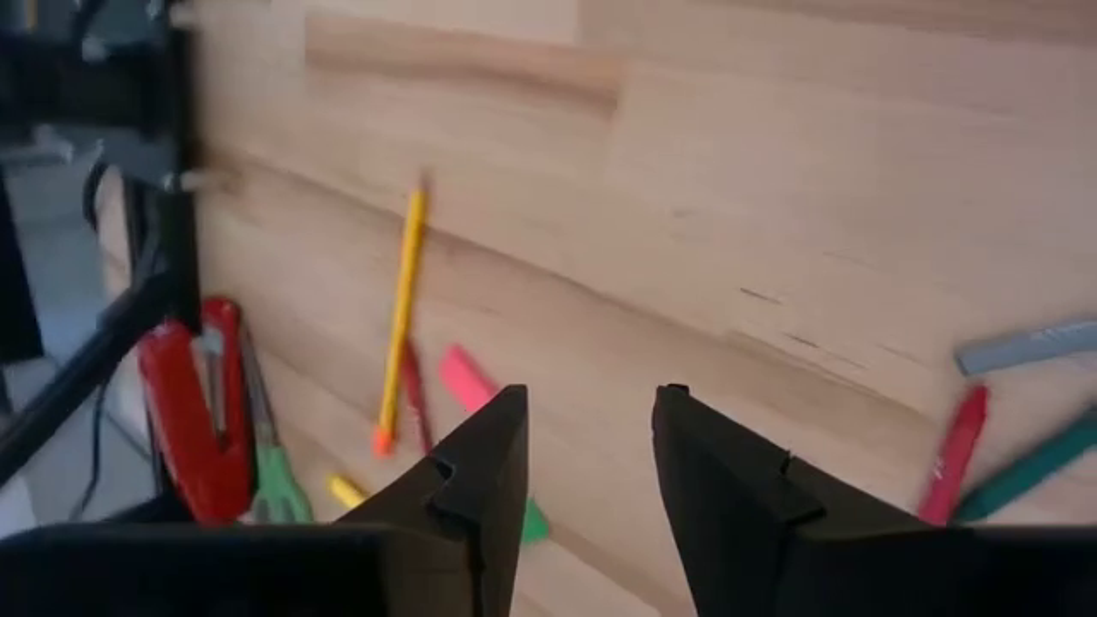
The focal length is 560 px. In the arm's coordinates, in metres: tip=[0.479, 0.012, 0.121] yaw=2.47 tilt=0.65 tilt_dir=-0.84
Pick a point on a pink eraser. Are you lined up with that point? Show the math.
Pink eraser: pixel (470, 386)
Spot straight below the gripper: (771, 298)
Gap right in the image ~ -0.141 m
Gap up in the image ~ -0.065 m
Image right, in the arm's axes = (cos(yaw), sin(yaw)) = (cos(2.47), sin(2.47)) = (-0.783, 0.622)
Image up, in the arm's axes = (-sin(yaw), cos(yaw)) = (-0.622, -0.783)
Move = gap right * image right + gap up * image up = -0.141 * (-0.783, 0.622) + (-0.065) * (-0.622, -0.783) = (0.151, -0.037) m
Goal = tip + move = (0.479, 0.012) + (0.151, -0.037) = (0.630, -0.025) m
Distance to move = sqrt(0.151**2 + (-0.037)**2) = 0.155 m
Lined up (within 0.02 m)? 0.155 >= 0.02, so no
